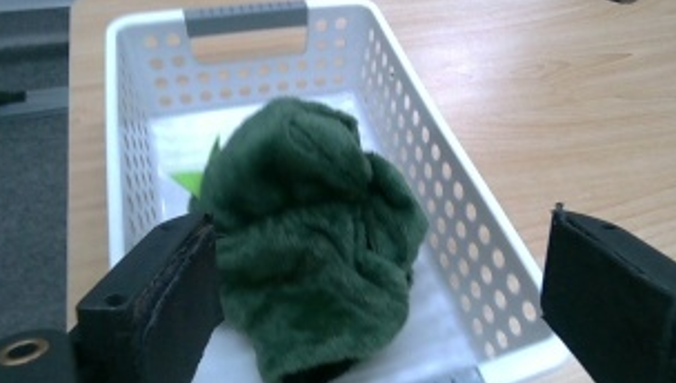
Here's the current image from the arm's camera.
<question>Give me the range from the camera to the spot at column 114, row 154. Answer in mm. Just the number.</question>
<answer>225</answer>
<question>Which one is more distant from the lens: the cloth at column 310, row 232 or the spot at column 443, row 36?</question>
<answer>spot at column 443, row 36</answer>
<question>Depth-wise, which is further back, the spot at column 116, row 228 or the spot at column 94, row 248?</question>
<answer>spot at column 94, row 248</answer>
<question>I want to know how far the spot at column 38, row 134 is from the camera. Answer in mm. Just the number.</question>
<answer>1101</answer>
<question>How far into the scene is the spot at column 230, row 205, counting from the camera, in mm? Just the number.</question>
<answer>217</answer>
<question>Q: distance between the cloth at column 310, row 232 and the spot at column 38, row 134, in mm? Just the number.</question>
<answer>1124</answer>
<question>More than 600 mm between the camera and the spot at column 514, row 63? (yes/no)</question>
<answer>no</answer>
